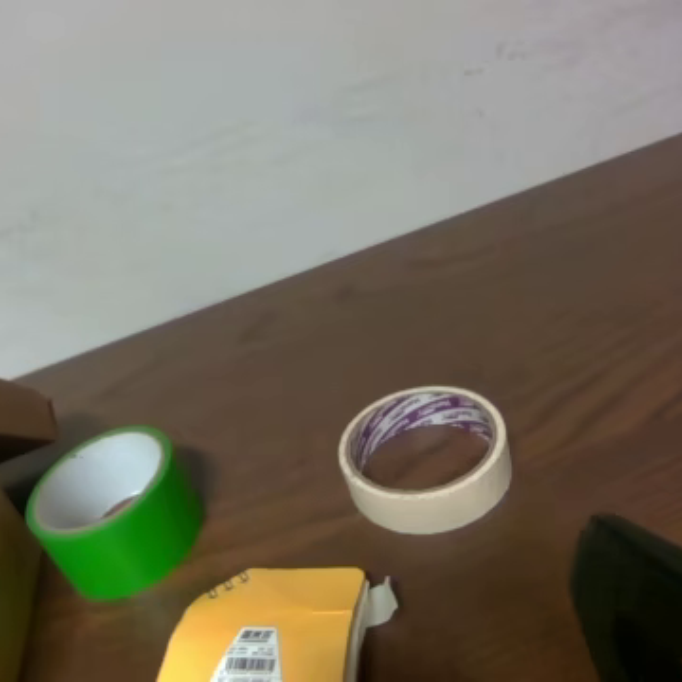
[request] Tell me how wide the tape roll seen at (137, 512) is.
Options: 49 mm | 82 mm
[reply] 82 mm
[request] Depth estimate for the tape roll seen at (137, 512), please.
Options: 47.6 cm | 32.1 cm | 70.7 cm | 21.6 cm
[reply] 32.1 cm
